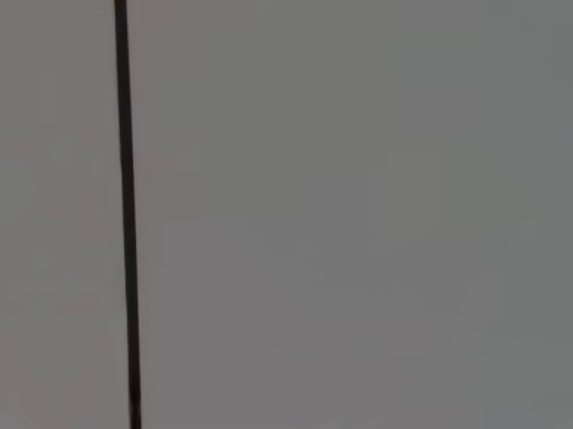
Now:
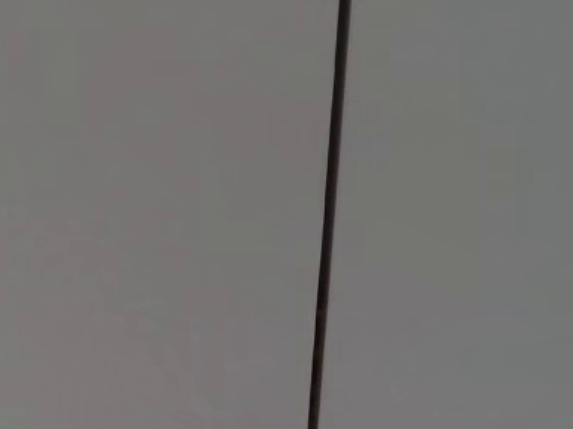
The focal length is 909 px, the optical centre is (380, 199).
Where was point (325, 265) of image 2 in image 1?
[136, 371]
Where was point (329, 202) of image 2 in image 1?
[133, 308]
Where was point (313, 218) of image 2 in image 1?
[116, 327]
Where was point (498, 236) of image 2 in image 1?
[312, 325]
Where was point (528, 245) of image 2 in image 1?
[344, 331]
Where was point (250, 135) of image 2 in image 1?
[40, 250]
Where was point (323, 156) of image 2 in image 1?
[120, 263]
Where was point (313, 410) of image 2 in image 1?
out of view
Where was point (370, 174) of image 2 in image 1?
[172, 276]
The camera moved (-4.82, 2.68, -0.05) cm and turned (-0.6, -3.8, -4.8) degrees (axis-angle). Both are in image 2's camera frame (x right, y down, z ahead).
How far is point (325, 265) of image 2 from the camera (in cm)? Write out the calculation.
Same point in image 1: (136, 371)
Lens distortion: small
Without the rotation = (136, 371) rotated by (0.6, 3.8, 4.8) degrees = (187, 340)
Disparity in x = 187 - 325 = -138 px
Pixels from centre = 187 - 380 = -193 px
Depth = (focal length * move right - pixels from centre * move ahead) / disparity = (909 * (-4.82) - (-193) * (-0.05)) / (-138) = (-4381.38 - 9.65) / (-138) = -4391.03 / (-138) = 31.8 cm
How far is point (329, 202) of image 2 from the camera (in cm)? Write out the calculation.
Same point in image 1: (133, 308)
Lens distortion: small
Without the rotation = (133, 308) rotated by (0.6, 3.8, 4.8) degrees = (189, 279)
Disparity in x = 189 - 329 = -140 px
Pixels from centre = 189 - 380 = -191 px
Depth = (focal length * move right - pixels from centre * move ahead) / disparity = (909 * (-4.82) - (-191) * (-0.05)) / (-140) = (-4381.38 - 9.55) / (-140) = -4390.93 / (-140) = 31.4 cm
